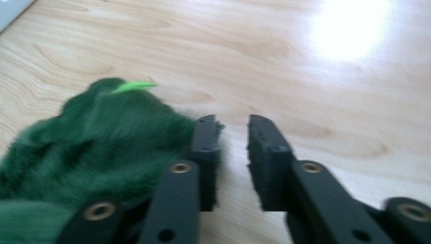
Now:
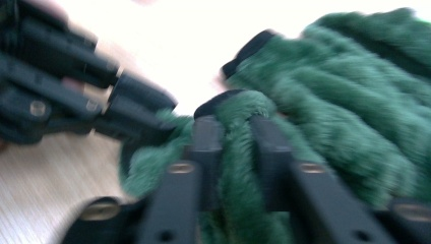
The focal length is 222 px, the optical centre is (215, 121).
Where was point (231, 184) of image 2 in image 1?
moved
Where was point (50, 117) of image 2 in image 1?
moved
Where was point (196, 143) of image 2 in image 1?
moved
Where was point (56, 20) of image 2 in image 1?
moved
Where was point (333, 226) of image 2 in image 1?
on the gripper
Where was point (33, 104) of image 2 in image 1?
out of view
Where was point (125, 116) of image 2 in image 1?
moved
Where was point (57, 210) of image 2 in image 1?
out of view
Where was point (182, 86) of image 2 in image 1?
out of view
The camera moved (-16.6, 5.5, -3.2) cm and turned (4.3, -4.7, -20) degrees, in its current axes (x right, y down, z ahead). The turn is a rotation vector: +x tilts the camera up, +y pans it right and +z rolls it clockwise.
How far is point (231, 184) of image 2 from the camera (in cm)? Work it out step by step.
In image 1: it moved, so can't triangulate
Depth by eye ≈ 9.0 cm
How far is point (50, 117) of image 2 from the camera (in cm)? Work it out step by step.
In image 1: it moved, so can't triangulate
Depth by eye ≈ 9.8 cm
